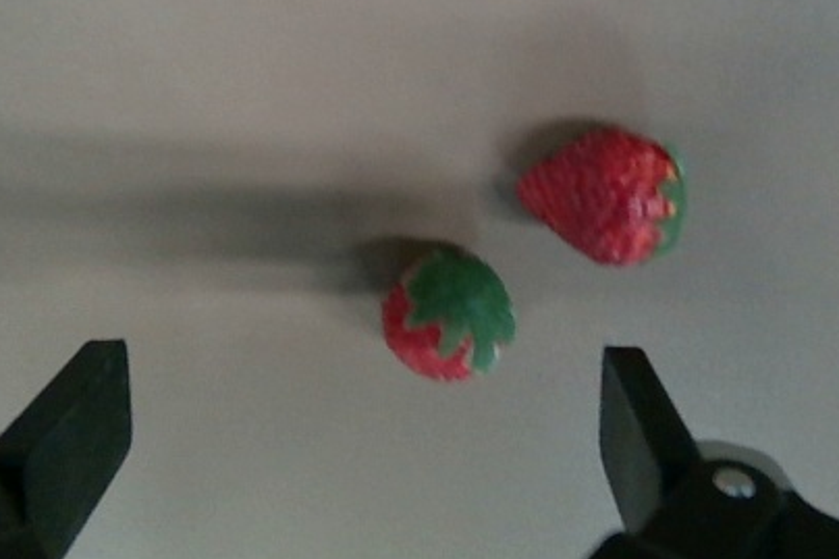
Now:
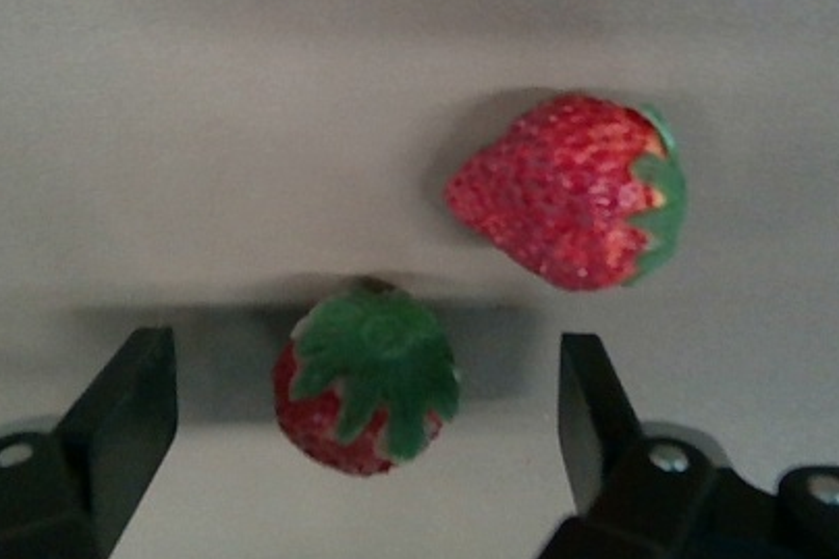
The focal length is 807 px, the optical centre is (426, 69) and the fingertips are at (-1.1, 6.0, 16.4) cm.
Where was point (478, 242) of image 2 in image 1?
[539, 224]
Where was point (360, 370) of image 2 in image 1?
[454, 313]
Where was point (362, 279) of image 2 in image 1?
[446, 246]
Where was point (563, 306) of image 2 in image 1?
[596, 273]
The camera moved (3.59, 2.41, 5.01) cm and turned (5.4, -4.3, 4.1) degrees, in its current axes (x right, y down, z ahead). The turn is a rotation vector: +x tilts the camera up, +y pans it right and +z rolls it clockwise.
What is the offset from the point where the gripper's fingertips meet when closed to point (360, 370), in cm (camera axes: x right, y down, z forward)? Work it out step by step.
In image 1: (454, 313)
Lens distortion: small
Without the rotation = (454, 313) rotated by (-5.4, 4.3, -4.1) degrees = (538, 396)
Shift in x = 538 - 360 = 178 px
Pixels from centre = 538 - 426 = 112 px
Depth = (focal length * move right - pixels from centre * move ahead) / shift = (807 * 3.59 - 112 * 5.01) / 178 = (2897.13 - 561.12) / 178 = 2336.01 / 178 = 13.1 cm
Right of the camera = (x - centre x) * depth / focal length = (360 - 426) * 13.1 / 807 = -1.1 cm
Down from the camera = (y - centre y) * depth / focal length = (370 - 69) * 13.1 / 807 = 4.9 cm
Offset = (right, down, depth) - fingertips = (-1.1, 4.9, 13.1) - (-1.1, 6.0, 16.4) = (0.0, -1.1, -3.3) cm
Between the fingers? maybe
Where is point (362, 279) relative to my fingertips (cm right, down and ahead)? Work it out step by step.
In image 1: (446, 246)
Lens distortion: small
Without the rotation = (446, 246) rotated by (-5.4, 4.3, -4.1) degrees = (524, 325)
Shift in x = 524 - 362 = 162 px
Pixels from centre = 524 - 426 = 98 px
Depth = (focal length * move right - pixels from centre * move ahead) / shift = (807 * 3.59 - 98 * 5.01) / 162 = (2897.13 - 490.98) / 162 = 2406.15 / 162 = 14.9 cm
Right of the camera = (x - centre x) * depth / focal length = (362 - 426) * 14.9 / 807 = -1.2 cm
Down from the camera = (y - centre y) * depth / focal length = (279 - 69) * 14.9 / 807 = 3.9 cm
Offset = (right, down, depth) - fingertips = (-1.2, 3.9, 14.9) - (-1.1, 6.0, 16.4) = (-0.1, -2.1, -1.5) cm
Between the fingers? no
